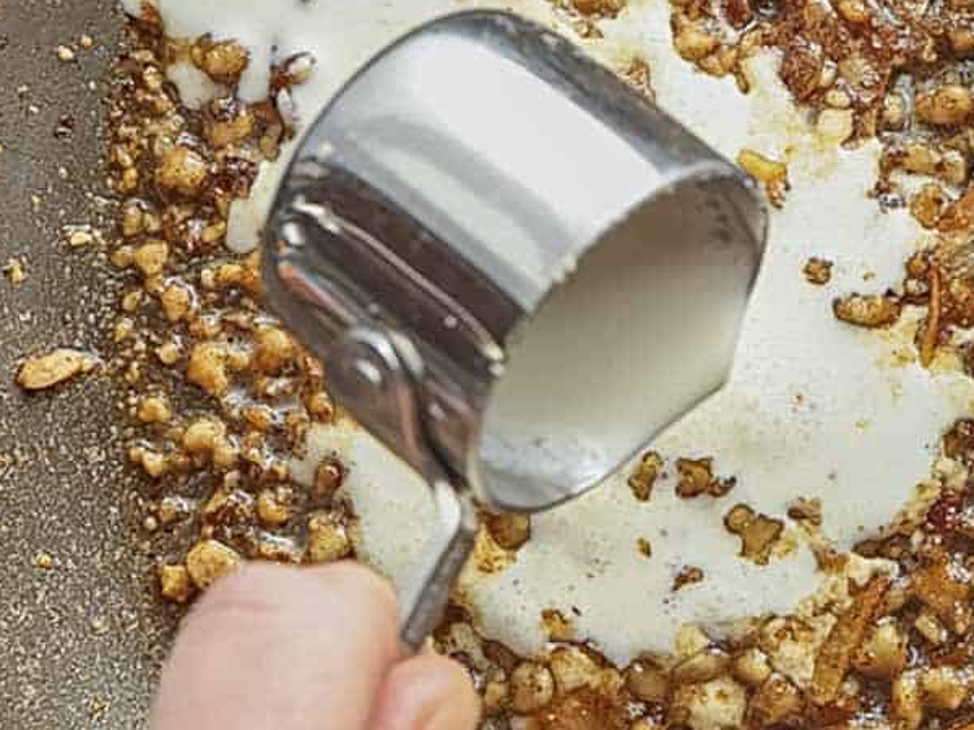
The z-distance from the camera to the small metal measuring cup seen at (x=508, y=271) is forty centimetres.
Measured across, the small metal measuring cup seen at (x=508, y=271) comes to six centimetres.
